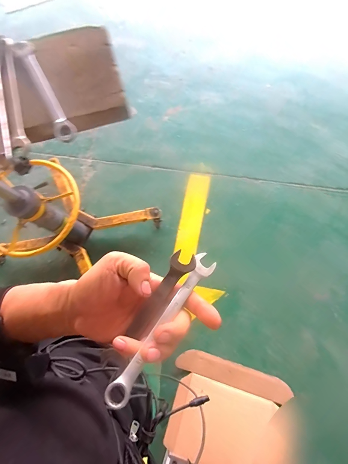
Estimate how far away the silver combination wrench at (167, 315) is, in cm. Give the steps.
Edges: (205, 254), (106, 404)
True size across the view: about 17.7 cm
Size in the image = sqrt((205 - 106)^2 + (404 - 254)^2) = 180 px
Focal length: about 260 px
Depth = focal length * true size / size in the image = 260 * 17.7 / 180 = 25.6 cm
